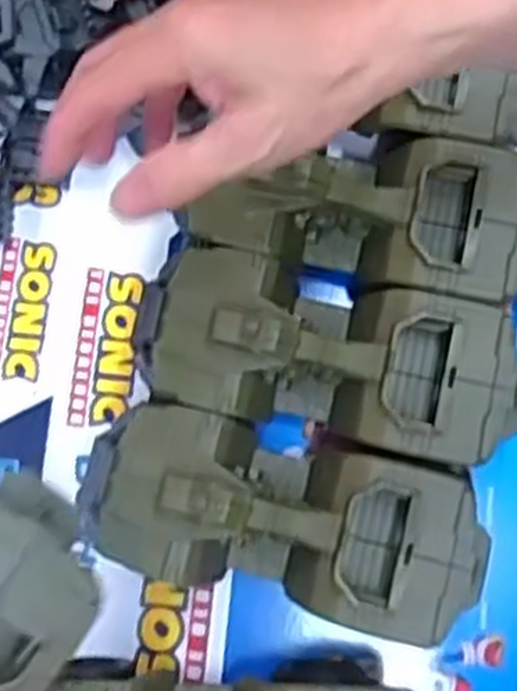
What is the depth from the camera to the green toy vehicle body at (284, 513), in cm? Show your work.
Opposite edges: (84, 476), (485, 575)
True size across the line of sight ≈ 20.3 cm
Apparent size = √((485 - 84)² + (575 - 476)²) = 413 px
Focal length ≈ 990 px
Depth = focal length · true size / apparent size = 990 · 20.3 / 413 = 48.7 cm
